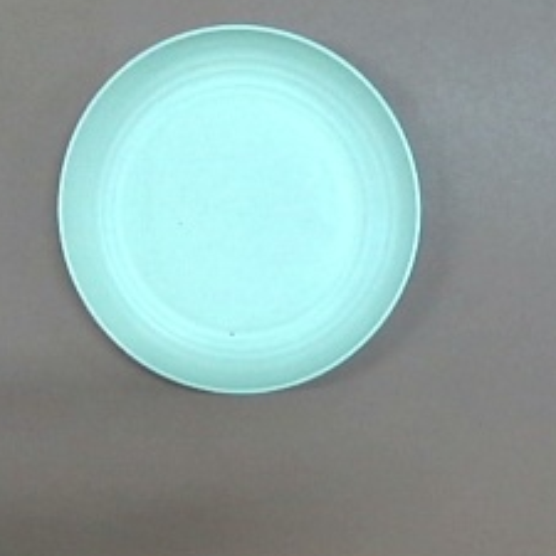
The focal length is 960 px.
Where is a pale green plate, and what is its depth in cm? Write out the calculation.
Position in the image: (240, 179)
Edge pixels: (239, 25), (239, 391)
Span in the image = 391 - 25 = 366 px
True span: about 22.5 cm
Distance from the camera = focal length * true span / span in the image = 960 * 22.5 / 366 = 59.0 cm
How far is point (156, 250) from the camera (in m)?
0.613
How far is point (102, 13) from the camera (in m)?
0.593
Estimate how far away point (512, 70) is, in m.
0.598
